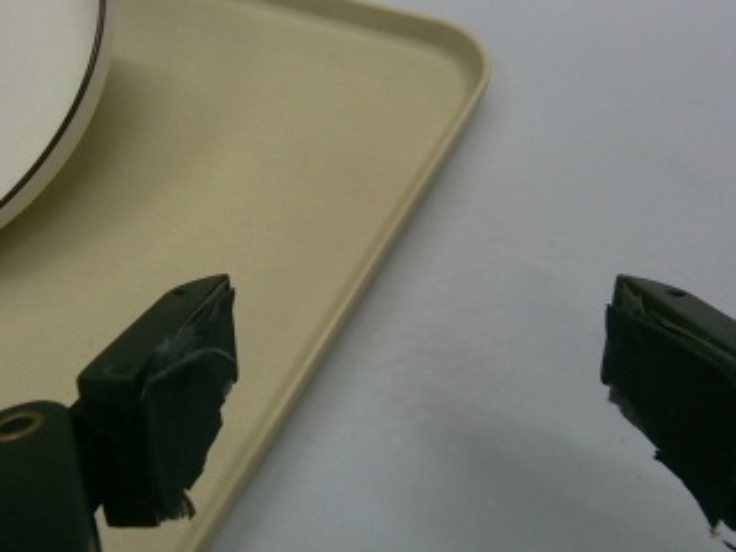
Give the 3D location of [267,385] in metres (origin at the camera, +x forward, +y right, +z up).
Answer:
(0.159, -0.032, -0.035)

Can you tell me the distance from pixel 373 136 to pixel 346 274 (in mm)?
63

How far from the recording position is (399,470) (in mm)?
143

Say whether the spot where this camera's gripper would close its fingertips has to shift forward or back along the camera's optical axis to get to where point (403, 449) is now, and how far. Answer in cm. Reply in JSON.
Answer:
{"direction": "forward", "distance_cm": 3.4}

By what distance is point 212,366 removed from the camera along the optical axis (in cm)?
8.6

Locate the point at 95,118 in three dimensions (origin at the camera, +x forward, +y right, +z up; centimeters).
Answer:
(22.2, -12.1, 7.0)

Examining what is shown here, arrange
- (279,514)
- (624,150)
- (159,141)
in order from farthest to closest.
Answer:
(159,141) > (624,150) > (279,514)

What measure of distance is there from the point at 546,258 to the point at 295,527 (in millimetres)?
116

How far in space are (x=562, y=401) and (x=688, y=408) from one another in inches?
3.11

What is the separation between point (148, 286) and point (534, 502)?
145 mm

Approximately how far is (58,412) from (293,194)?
136 mm

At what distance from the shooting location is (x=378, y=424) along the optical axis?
15.0 centimetres

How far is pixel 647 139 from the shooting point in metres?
0.191

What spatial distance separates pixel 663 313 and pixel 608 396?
3.06 inches

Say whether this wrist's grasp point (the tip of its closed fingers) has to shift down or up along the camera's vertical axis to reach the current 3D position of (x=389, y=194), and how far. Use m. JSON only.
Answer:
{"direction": "up", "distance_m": 0.039}

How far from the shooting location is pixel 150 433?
6.8 centimetres

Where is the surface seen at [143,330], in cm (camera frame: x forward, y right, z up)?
(7.7, -3.5, -0.8)

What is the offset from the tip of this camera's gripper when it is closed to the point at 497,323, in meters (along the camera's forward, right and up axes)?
(0.050, 0.032, -0.007)

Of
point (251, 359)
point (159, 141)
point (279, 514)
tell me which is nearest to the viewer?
point (279, 514)

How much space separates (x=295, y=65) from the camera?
226 millimetres

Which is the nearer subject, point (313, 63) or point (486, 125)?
point (486, 125)

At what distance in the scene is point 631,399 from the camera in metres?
0.087

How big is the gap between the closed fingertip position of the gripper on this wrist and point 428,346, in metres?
0.051

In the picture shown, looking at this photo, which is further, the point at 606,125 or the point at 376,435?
the point at 606,125

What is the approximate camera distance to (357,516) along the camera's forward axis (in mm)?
139

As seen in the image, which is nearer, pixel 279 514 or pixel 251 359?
pixel 279 514

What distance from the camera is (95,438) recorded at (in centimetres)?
6.8
